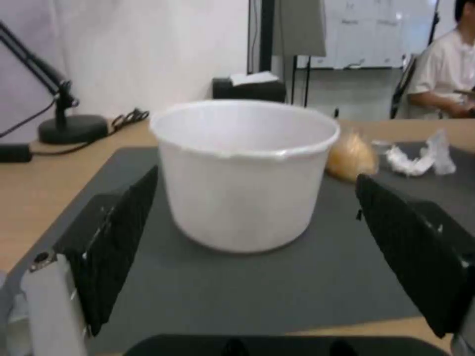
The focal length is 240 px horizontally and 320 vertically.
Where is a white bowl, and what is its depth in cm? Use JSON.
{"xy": [243, 162], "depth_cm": 20.7}
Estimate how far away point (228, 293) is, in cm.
21.8
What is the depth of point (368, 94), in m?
2.985
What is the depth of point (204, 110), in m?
0.383
